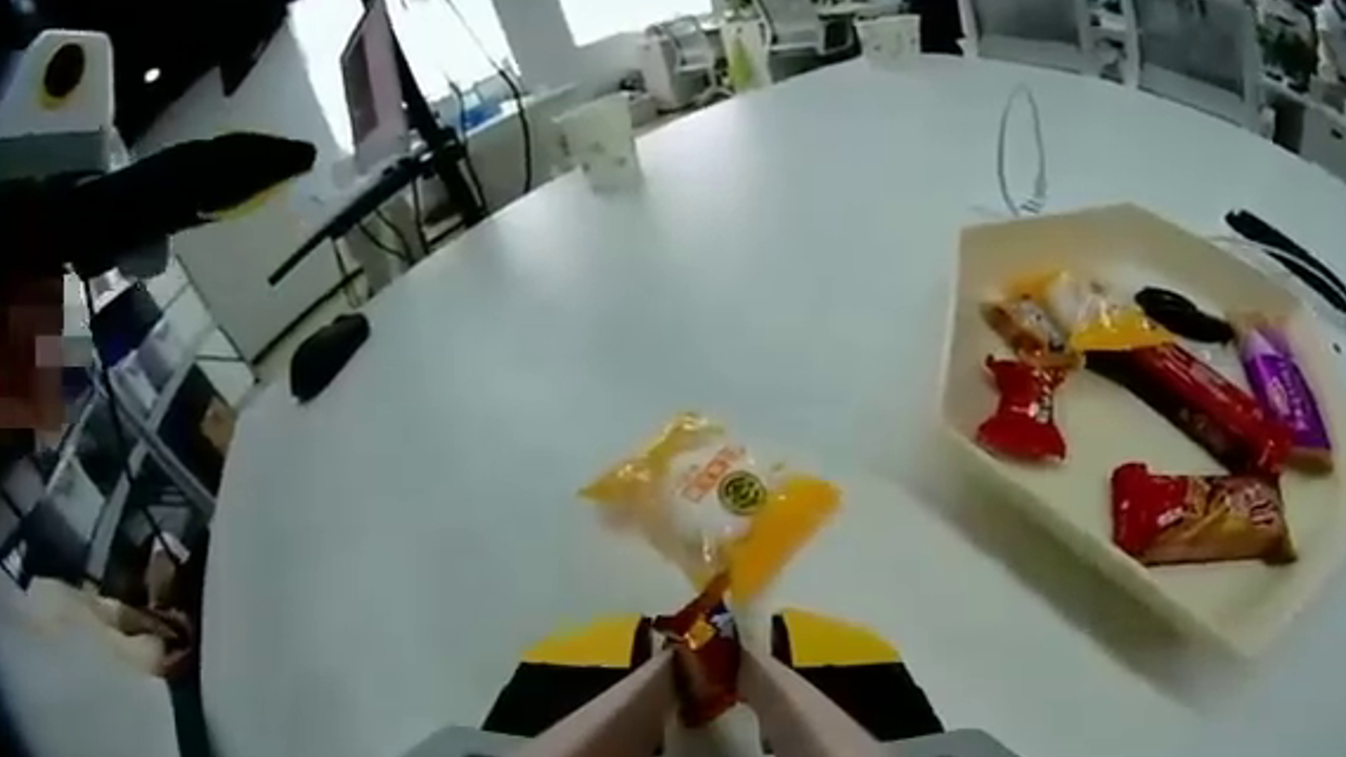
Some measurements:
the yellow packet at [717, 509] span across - 4.2 centimeters
